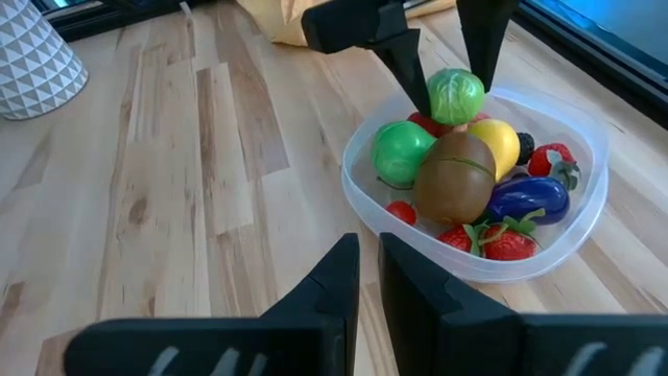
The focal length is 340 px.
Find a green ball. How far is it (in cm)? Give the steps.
Position in the image: (455, 87)
Opposite edges: (456, 69), (456, 124)
Apparent span = 124 - 69 = 55 px
True span ≈ 4.3 cm
Depth = focal length * true span / apparent span = 340 * 4.3 / 55 = 26.6 cm
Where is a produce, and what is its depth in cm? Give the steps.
Position in the image: (455, 182)
Opposite edges: (439, 221), (473, 136)
Apparent span = sqrt((473 - 439)^2 + (221 - 136)^2) = 92 px
True span ≈ 6.1 cm
Depth = focal length * true span / apparent span = 340 * 6.1 / 92 = 22.5 cm
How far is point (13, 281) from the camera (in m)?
0.302
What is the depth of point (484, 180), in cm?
21.8
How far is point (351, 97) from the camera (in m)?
0.383
